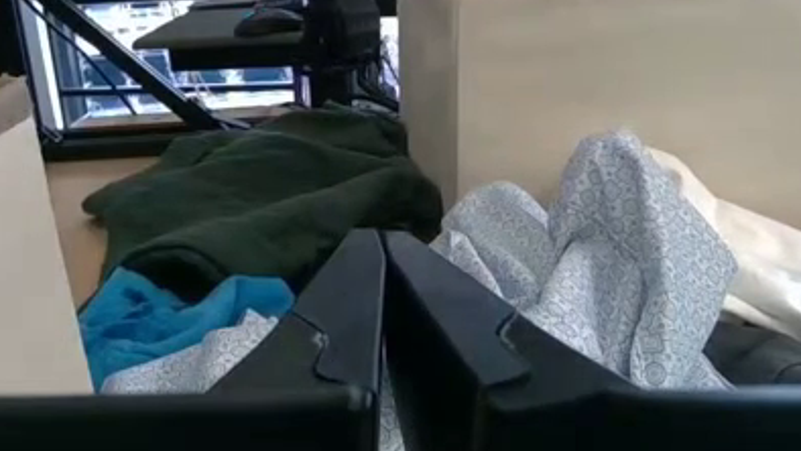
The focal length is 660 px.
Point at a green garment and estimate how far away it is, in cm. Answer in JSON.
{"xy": [267, 210], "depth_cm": 47.7}
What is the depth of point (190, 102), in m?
0.78
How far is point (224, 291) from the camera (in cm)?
38.9
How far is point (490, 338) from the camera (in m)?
0.07
